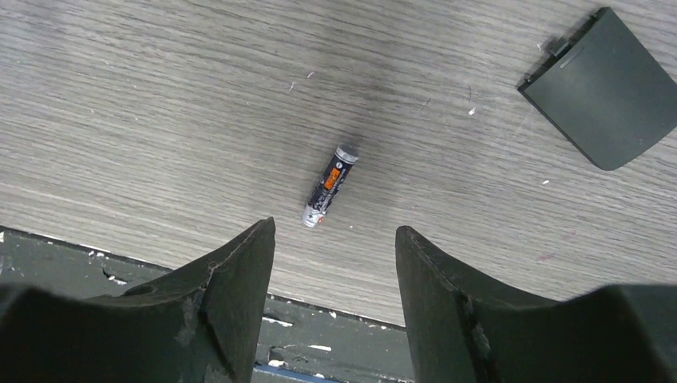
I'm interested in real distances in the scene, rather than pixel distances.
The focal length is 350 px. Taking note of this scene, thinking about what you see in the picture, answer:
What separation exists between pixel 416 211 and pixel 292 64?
0.088 meters

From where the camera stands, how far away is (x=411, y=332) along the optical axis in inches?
4.50

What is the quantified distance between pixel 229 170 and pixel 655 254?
21.3 cm

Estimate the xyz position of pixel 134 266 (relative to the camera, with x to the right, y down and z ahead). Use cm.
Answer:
(-11.9, 4.3, 19.8)

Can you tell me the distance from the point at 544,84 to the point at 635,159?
59 mm

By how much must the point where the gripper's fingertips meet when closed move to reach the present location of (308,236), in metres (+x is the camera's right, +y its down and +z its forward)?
(-0.013, 0.006, 0.030)

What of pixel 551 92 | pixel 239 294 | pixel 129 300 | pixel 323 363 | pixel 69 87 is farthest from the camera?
pixel 323 363

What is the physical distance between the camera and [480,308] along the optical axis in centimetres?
6.1

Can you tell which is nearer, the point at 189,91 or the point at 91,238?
the point at 189,91

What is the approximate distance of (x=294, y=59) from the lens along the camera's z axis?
0.466 feet

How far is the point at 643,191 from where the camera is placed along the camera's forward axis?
155 mm

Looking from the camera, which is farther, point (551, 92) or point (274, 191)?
point (274, 191)

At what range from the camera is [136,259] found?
0.197 metres

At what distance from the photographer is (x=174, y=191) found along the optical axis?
0.572 ft

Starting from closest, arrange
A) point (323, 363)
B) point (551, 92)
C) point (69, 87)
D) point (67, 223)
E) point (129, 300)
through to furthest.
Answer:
point (129, 300) < point (551, 92) < point (69, 87) < point (67, 223) < point (323, 363)

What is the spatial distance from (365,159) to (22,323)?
13.4 centimetres

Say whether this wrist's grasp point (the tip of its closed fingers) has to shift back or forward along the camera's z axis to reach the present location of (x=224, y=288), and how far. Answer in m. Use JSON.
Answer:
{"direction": "back", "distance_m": 0.063}

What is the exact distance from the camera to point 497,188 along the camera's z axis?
0.525 ft

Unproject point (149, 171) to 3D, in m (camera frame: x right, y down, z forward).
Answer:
(-0.095, -0.010, 0.170)

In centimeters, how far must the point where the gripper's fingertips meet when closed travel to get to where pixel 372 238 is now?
3.5

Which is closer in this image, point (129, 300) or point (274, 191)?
point (129, 300)

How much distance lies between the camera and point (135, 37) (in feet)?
0.470

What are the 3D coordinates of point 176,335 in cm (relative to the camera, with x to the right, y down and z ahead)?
(-2.9, 2.5, 6.1)

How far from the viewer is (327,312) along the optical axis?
20.2 centimetres

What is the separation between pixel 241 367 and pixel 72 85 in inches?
5.74

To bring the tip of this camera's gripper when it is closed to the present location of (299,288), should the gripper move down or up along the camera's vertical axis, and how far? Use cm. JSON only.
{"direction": "down", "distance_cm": 3.8}
